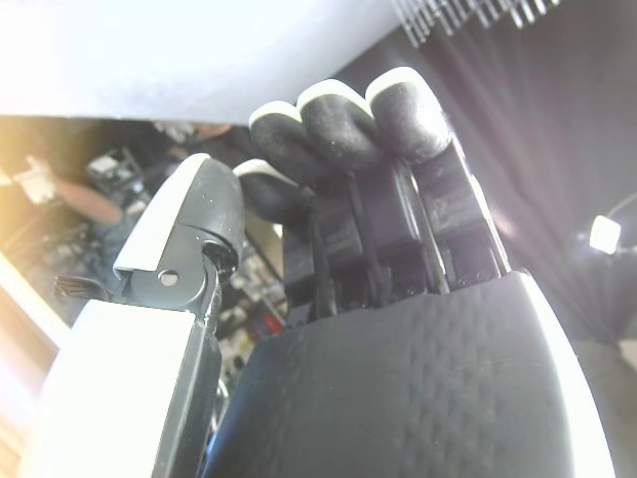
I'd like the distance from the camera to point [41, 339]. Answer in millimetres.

424

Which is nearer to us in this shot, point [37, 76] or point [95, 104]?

point [37, 76]

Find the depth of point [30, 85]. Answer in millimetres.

262

